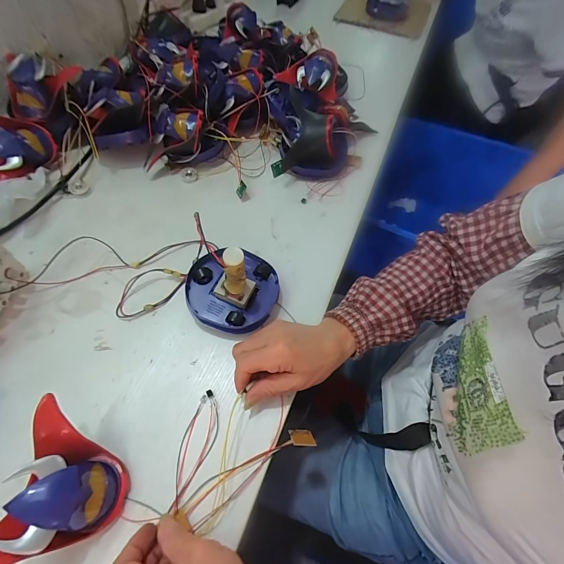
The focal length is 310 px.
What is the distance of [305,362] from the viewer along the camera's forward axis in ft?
1.000

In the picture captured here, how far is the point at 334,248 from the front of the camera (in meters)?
0.437

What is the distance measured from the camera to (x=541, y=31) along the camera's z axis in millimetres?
630

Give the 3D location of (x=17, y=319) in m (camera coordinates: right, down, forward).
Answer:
(-0.315, 0.045, 0.372)

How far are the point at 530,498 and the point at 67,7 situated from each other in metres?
0.869

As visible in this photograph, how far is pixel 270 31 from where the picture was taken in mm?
629

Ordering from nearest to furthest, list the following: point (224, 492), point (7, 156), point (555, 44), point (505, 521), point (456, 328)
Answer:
point (505, 521)
point (224, 492)
point (456, 328)
point (7, 156)
point (555, 44)

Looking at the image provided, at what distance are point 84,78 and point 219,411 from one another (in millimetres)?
546

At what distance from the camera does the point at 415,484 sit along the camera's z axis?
35.8cm

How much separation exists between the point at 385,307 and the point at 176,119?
39.7cm

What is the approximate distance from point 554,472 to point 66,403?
1.360ft

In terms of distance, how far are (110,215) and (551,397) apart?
0.515 m

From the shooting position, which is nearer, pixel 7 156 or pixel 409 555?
pixel 409 555

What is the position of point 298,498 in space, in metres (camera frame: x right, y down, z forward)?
(0.023, 0.304, 0.438)

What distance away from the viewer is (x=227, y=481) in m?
0.303

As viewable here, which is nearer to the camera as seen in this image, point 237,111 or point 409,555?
point 409,555

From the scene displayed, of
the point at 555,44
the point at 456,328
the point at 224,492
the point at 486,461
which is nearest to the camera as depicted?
the point at 486,461

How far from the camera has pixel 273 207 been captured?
0.473 metres

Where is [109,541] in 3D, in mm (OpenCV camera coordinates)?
(-153, 230, 277)

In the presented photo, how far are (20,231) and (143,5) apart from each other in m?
0.528

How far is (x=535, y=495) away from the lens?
0.186 metres

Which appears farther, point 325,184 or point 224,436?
point 325,184

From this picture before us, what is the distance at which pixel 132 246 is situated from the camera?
1.396 feet
